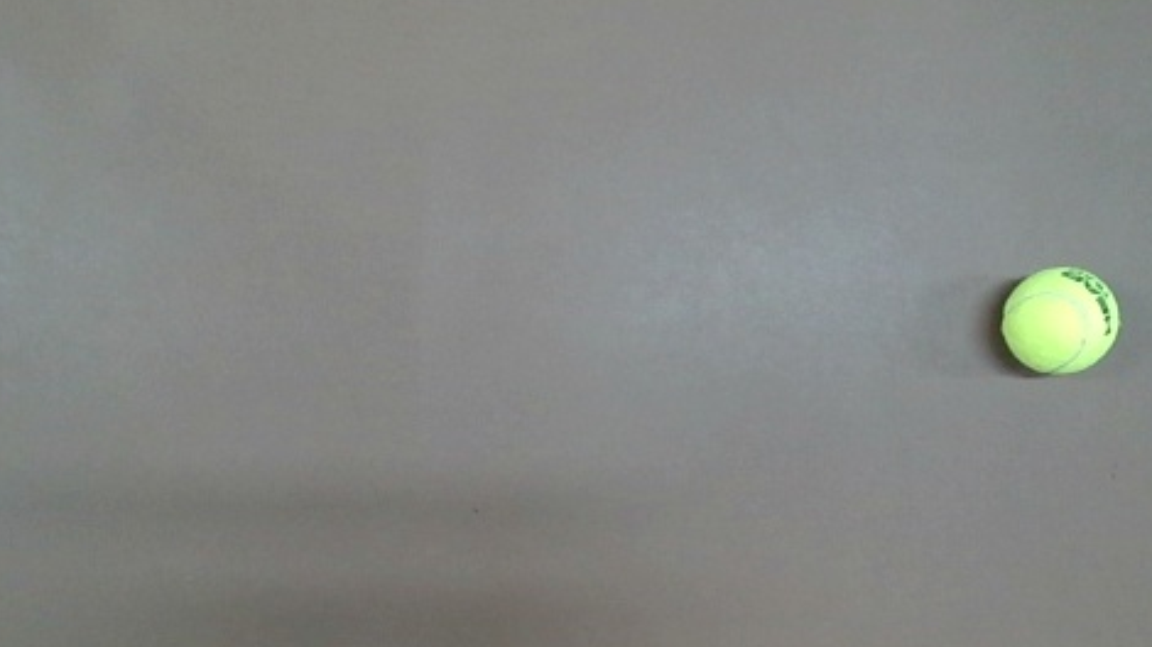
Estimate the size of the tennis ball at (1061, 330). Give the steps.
Physical span ≈ 6.4 cm
Opposite edges: (1061, 268), (1061, 373)
Apparent span = 373 - 268 = 105 px
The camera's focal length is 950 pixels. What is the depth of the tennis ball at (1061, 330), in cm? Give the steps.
Depth = focal length × physical span / apparent span = 950 × 6.4 / 105 = 57.9 cm
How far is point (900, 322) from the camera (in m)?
0.629
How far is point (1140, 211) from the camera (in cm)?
61.7
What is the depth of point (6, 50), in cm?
63.2
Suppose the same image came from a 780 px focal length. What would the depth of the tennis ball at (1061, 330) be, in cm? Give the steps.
Depth = focal length × physical span / apparent span = 780 × 6.4 / 105 = 47.5 cm
